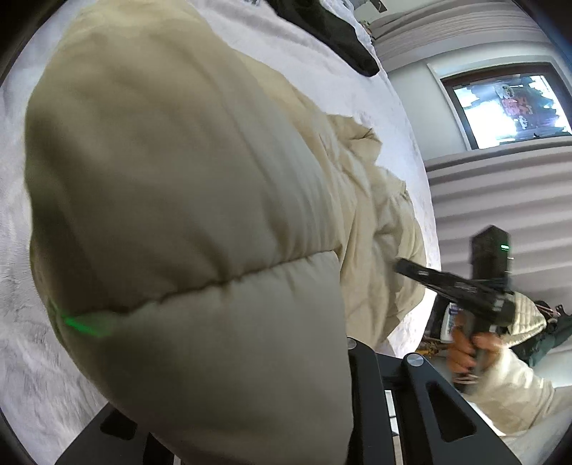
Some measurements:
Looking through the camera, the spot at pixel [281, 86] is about 214 mm away.
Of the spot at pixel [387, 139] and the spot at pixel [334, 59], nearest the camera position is the spot at pixel [334, 59].
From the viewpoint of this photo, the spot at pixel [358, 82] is 535 mm away.
